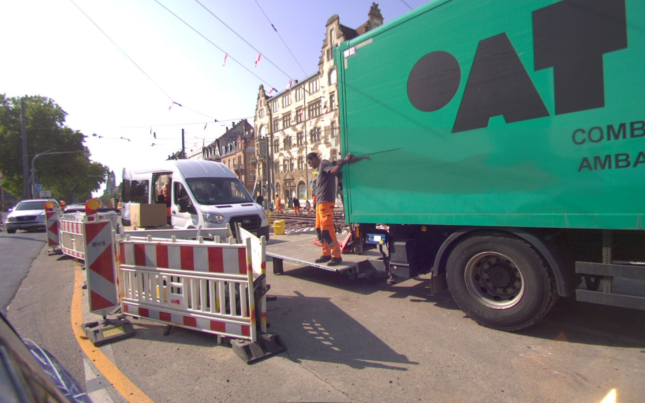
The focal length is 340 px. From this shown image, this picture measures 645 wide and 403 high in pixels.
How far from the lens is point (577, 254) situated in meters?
3.26

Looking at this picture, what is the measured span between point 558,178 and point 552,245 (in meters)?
0.65

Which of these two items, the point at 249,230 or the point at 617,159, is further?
the point at 249,230

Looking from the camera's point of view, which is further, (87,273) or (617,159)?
(87,273)

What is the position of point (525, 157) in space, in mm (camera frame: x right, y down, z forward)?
(1983, -399, 3194)

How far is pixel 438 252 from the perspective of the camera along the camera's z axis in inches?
178

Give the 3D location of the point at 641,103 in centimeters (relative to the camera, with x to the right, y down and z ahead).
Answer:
(251, -73, 259)

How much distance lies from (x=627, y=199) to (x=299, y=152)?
165 ft

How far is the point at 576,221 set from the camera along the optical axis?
292 cm

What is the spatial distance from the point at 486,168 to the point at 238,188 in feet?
25.6

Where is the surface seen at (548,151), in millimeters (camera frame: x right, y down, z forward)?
(2047, -419, 2970)

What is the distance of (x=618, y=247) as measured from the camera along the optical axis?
3.21 metres

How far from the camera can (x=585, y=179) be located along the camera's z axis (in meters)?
2.84

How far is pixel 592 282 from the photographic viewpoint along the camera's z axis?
2.84 meters

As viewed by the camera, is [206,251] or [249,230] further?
[249,230]

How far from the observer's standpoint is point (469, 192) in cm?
359

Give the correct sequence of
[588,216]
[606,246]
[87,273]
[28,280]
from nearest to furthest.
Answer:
[588,216], [606,246], [87,273], [28,280]

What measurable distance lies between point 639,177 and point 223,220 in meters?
7.40

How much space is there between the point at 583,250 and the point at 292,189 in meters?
51.1

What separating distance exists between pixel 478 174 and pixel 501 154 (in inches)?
11.5

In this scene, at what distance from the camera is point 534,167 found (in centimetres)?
313

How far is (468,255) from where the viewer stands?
3.62 m

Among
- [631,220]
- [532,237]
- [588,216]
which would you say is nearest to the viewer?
[631,220]
